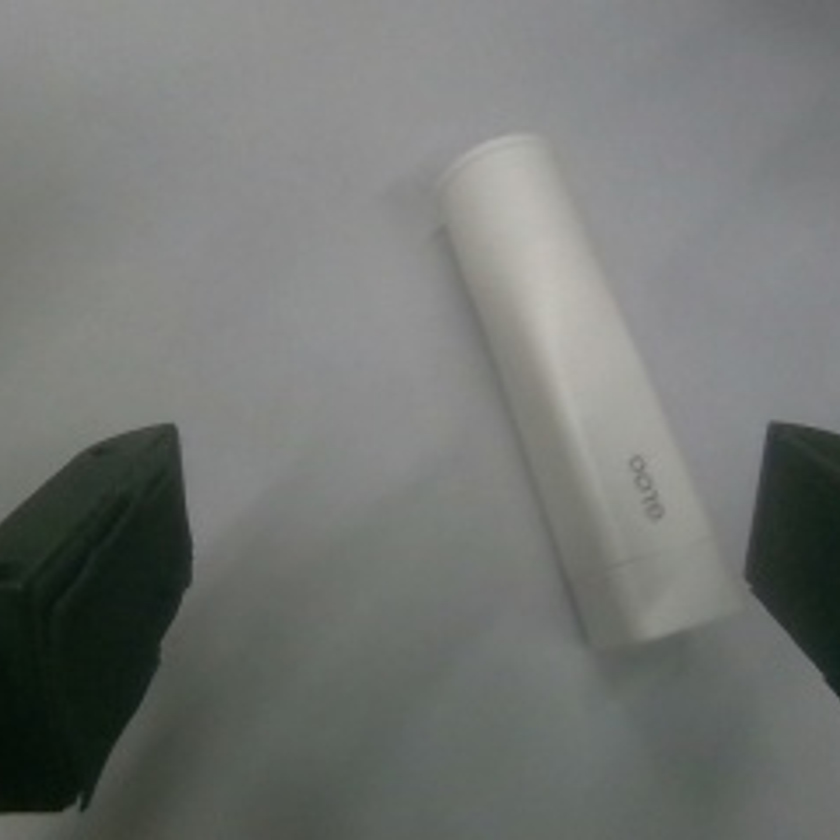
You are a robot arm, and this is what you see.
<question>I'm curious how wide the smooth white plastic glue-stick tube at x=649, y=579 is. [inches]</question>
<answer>0.9 inches.</answer>
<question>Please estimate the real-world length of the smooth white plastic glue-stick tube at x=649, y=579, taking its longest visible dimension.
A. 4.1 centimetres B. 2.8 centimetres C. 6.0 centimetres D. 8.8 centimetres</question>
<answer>D</answer>
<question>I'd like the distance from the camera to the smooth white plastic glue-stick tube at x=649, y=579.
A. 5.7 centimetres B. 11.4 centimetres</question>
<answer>B</answer>
